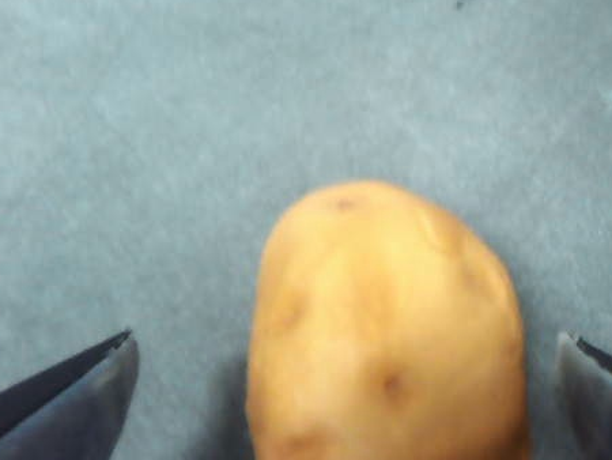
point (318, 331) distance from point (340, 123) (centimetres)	10.4
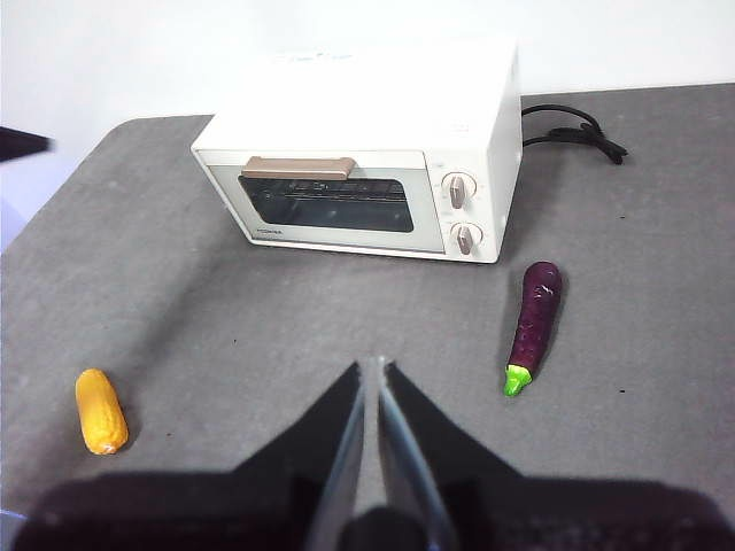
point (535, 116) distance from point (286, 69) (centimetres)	40.7
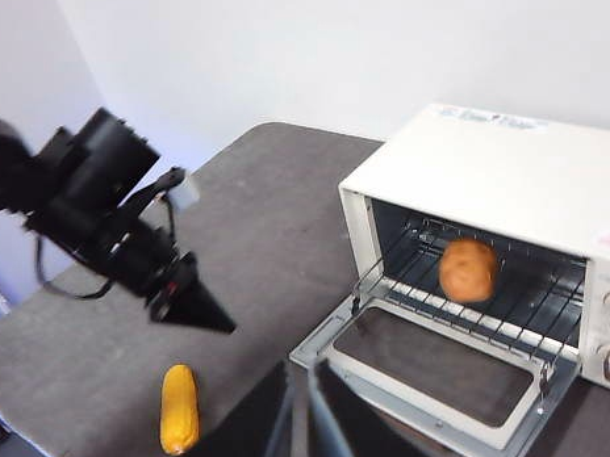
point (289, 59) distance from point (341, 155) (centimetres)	20.3
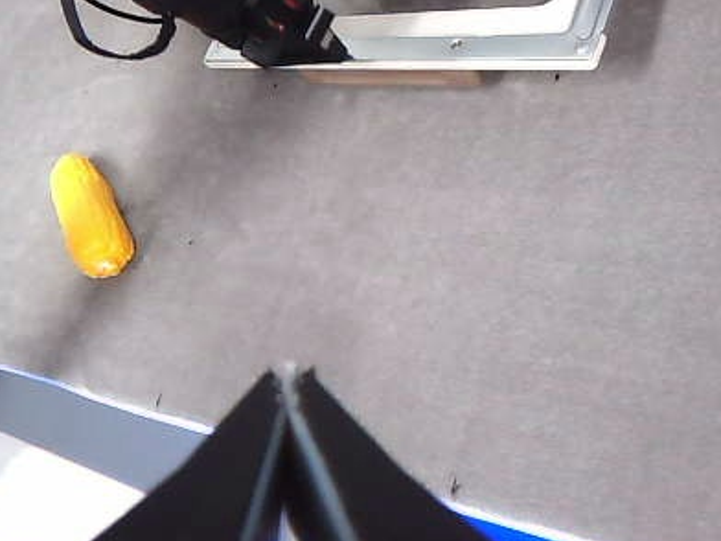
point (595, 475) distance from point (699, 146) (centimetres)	18.1
